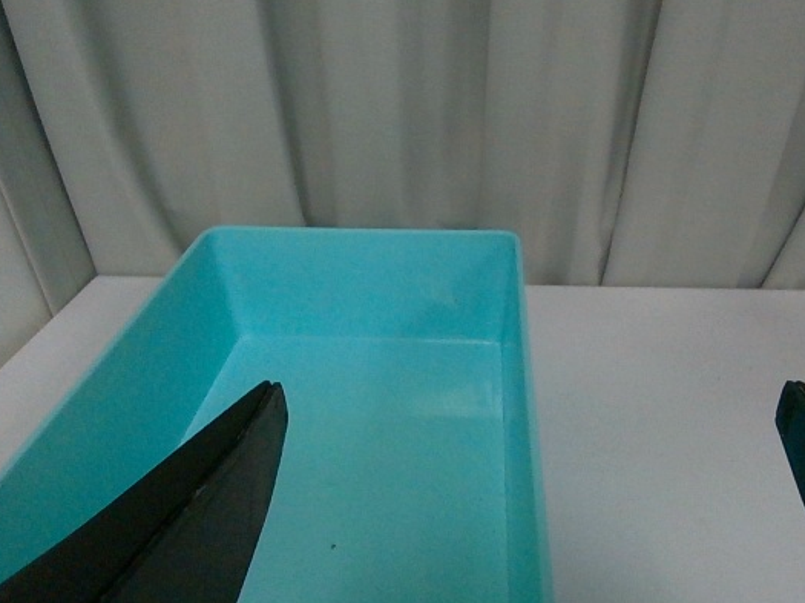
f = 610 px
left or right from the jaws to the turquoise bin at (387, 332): Left
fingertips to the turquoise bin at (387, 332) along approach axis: 33 cm
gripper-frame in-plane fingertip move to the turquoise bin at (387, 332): 7 cm to the left, 23 cm down
